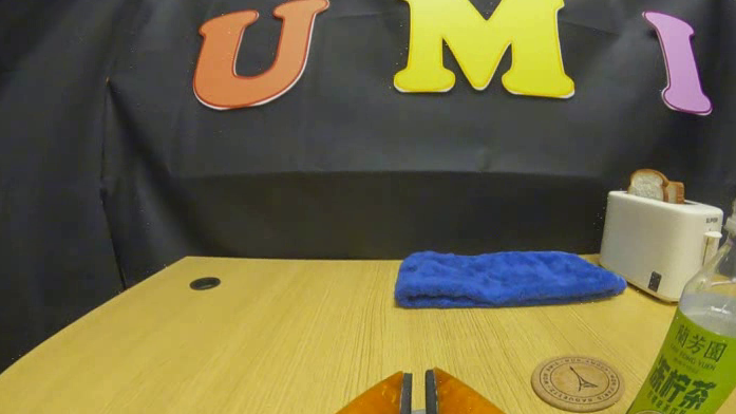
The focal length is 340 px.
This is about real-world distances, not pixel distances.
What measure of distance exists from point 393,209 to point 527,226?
0.233 m

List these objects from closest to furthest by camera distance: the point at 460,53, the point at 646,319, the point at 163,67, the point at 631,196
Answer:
the point at 646,319
the point at 631,196
the point at 460,53
the point at 163,67

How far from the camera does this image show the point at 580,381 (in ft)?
0.684

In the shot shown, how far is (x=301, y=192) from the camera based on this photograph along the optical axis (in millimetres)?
582

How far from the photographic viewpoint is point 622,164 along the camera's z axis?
0.473 meters

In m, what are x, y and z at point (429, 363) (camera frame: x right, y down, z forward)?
(0.053, 0.164, 0.277)

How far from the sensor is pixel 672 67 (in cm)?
40.1

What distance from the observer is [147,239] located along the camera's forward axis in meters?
0.661

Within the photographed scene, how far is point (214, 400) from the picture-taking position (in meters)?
0.218

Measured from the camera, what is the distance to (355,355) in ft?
0.979

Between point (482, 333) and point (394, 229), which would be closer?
point (482, 333)

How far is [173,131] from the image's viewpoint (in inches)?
24.13

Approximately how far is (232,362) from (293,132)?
435 mm

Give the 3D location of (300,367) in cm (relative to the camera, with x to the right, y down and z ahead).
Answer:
(-6.8, 16.6, 27.8)

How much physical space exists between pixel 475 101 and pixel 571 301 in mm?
386

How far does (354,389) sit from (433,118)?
0.464m

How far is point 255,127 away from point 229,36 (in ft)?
0.872

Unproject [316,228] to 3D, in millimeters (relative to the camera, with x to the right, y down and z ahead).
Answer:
(-92, 42, 592)

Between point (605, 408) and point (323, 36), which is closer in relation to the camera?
point (605, 408)

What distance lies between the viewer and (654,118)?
0.444 m

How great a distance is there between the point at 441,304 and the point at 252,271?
0.331 metres

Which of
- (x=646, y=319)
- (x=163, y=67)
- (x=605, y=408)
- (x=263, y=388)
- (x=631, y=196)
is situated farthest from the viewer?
(x=163, y=67)

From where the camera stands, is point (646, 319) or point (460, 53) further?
point (460, 53)
